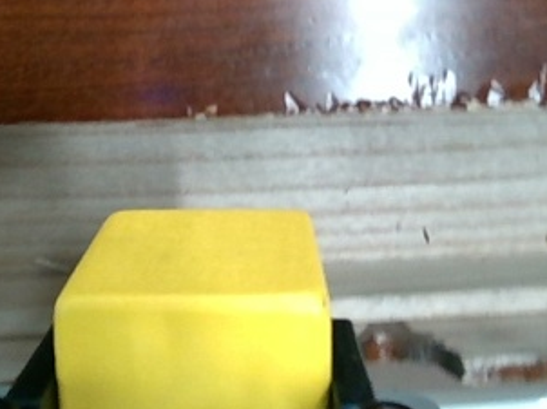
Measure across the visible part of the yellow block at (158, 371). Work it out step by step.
Actual size: about 4.9 cm
Edge pixels: (57, 371), (330, 371)
Size in pixels = 330 - 57 = 273 px
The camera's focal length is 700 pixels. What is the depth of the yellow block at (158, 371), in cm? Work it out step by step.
Distance from the camera = focal length * actual size / size in pixels = 700 * 4.9 / 273 = 12.6 cm
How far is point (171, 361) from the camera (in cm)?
12.7
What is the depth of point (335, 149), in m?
0.280
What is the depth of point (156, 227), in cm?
16.3
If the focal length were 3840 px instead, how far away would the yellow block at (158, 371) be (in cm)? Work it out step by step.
Distance from the camera = focal length * actual size / size in pixels = 3840 * 4.9 / 273 = 68.9 cm
